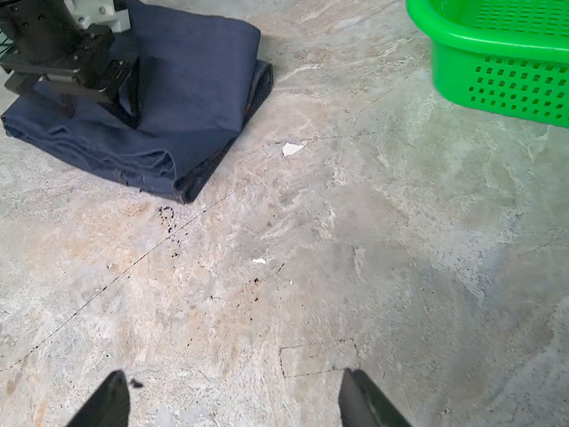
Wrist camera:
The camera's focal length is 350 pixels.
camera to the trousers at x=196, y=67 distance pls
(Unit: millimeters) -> 355 mm from the camera.
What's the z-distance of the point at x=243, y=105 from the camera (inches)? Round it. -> Approximately 14 in.
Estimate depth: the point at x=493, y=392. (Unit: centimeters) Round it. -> Depth: 24 cm.
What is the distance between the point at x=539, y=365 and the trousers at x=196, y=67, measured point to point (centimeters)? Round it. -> Approximately 36 cm.
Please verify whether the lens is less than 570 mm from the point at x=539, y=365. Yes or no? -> yes
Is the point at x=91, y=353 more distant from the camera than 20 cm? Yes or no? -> yes
